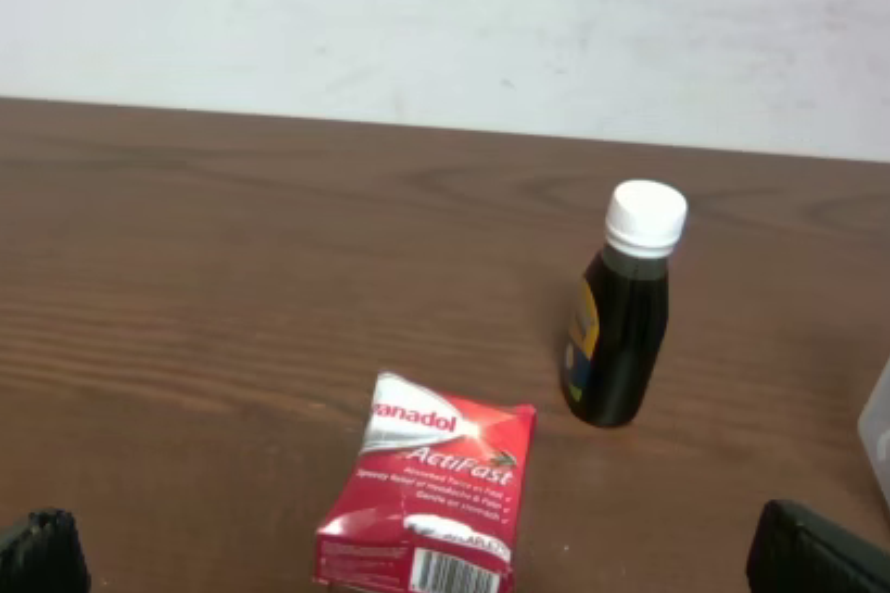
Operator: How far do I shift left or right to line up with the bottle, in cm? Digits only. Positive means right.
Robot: +9.1
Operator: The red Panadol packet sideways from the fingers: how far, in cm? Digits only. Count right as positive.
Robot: +0.7
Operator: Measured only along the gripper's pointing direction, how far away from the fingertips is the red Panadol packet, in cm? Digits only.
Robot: 10.9
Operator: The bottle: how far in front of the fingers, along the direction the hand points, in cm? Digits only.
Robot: 18.6
